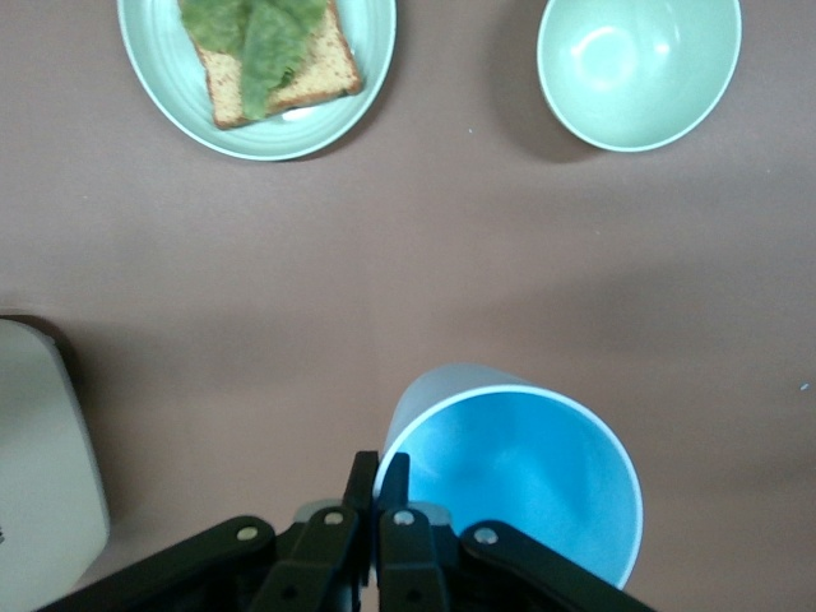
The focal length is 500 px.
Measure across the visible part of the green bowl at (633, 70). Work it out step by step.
Actual size ~ 12.9 cm
Edges: (539, 75), (731, 75)
Size in pixels = 731 - 539 = 192 px
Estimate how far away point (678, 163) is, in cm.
39.9
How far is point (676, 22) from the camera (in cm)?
35.2
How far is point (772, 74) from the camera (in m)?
0.38
